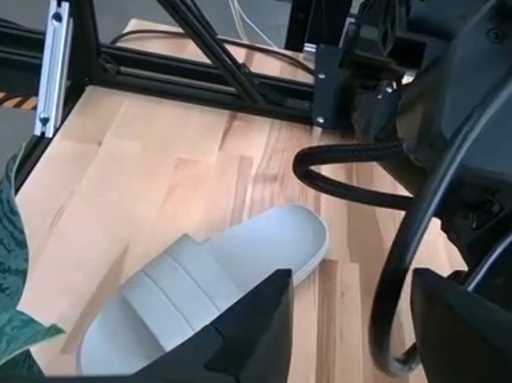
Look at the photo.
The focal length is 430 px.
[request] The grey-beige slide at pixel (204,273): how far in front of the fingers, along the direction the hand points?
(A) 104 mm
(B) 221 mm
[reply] (B)
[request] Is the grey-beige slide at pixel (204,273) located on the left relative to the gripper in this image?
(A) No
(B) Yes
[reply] (B)
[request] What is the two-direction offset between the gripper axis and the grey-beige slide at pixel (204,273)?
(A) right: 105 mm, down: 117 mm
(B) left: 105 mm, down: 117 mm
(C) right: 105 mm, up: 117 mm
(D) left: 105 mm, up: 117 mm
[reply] (B)
